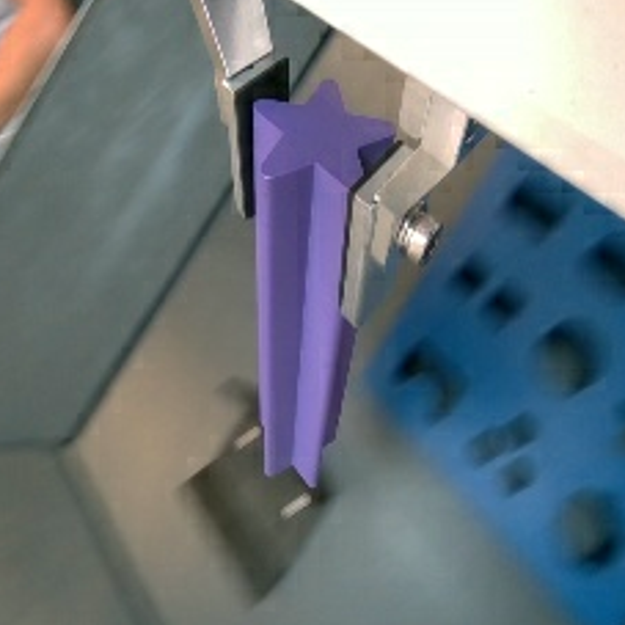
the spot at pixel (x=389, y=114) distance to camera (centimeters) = 49
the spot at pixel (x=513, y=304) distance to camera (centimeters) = 38
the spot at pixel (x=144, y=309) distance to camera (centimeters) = 53
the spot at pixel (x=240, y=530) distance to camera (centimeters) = 43
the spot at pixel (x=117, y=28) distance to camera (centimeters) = 47
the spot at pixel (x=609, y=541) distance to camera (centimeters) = 35
